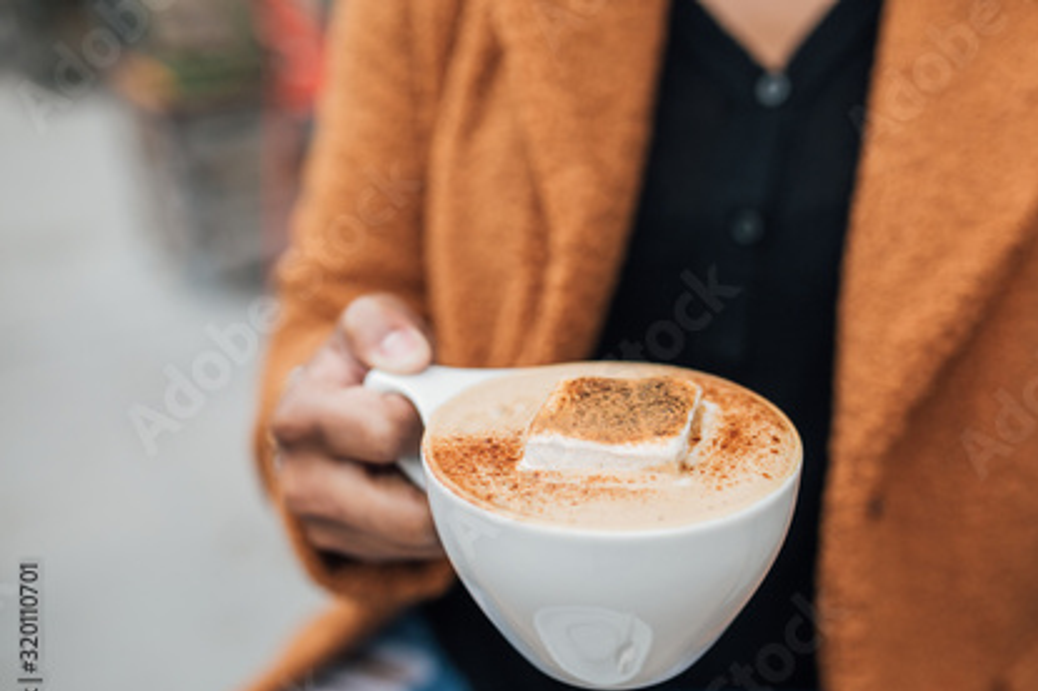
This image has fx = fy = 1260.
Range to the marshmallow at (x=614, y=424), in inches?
14.5 in
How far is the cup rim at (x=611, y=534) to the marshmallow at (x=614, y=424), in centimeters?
4.4 cm
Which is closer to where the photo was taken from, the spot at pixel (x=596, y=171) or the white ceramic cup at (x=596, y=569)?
the white ceramic cup at (x=596, y=569)
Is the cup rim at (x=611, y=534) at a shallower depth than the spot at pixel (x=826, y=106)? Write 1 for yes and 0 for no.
1
